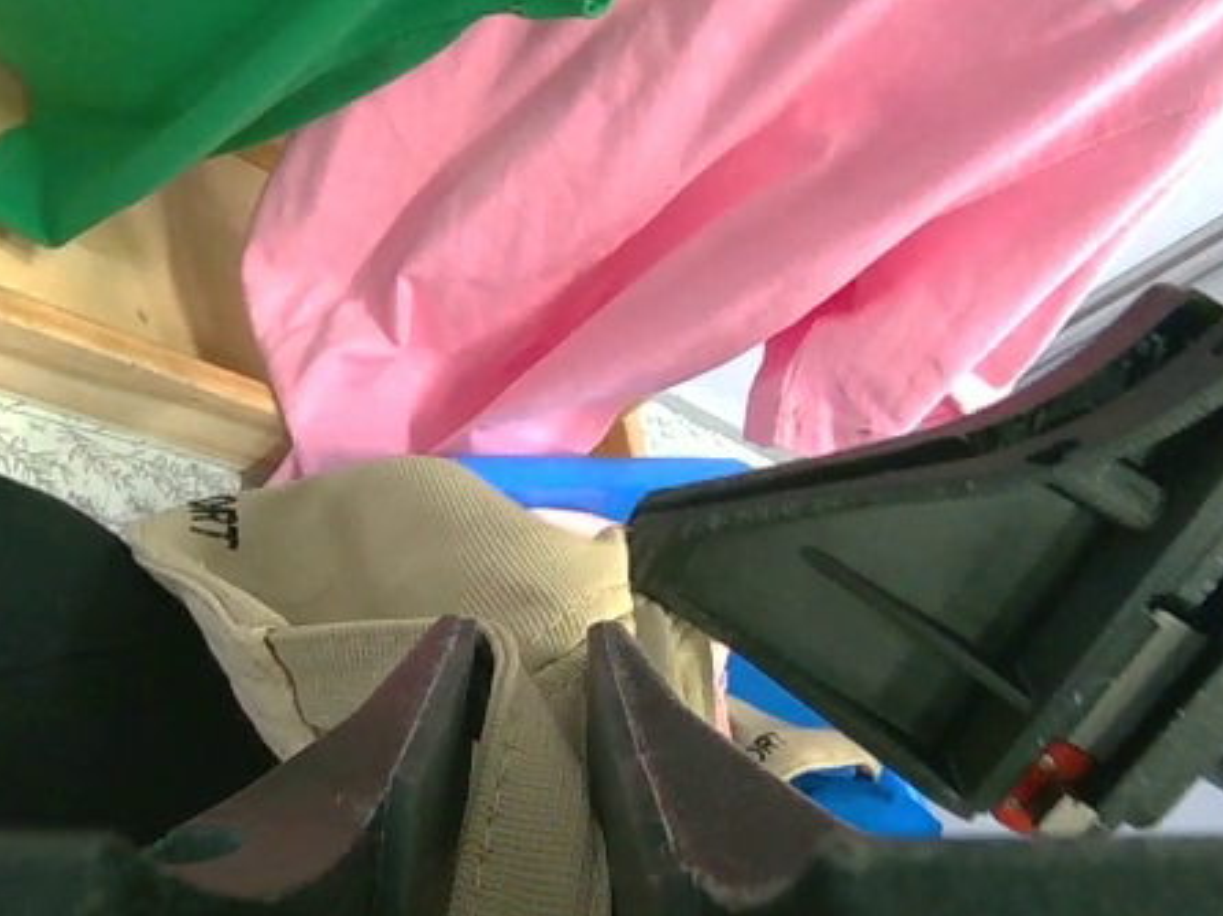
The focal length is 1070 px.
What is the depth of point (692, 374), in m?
0.47
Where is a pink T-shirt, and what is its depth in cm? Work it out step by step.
Location: (887, 89)
Opposite edges: (281, 169), (1201, 127)
Apparent size = sqrt((1201 - 281)^2 + (169 - 127)^2) = 921 px
True size ≈ 37.7 cm
Distance = focal length * true size / apparent size = 1070 * 37.7 / 921 = 43.8 cm
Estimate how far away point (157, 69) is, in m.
0.44
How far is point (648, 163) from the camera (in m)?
0.45
